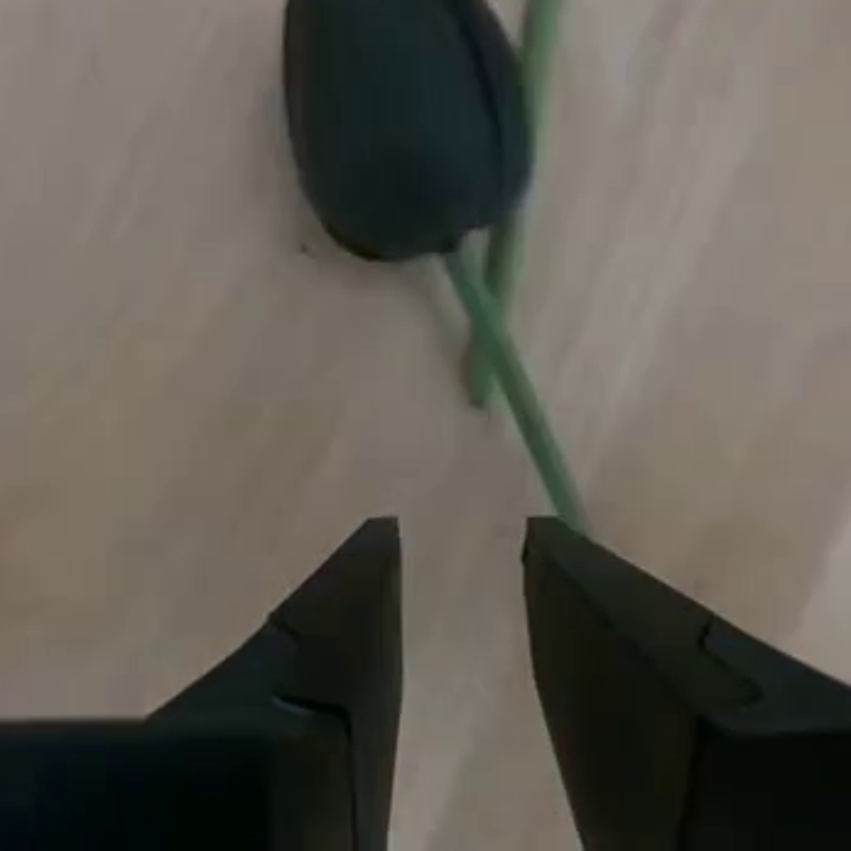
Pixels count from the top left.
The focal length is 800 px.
the green stem at (496, 347) forward offset from the jaw tips along the tool axis: 4 cm
wrist image vertical delta from the tool axis to the green stem at (496, 347): 2 cm up
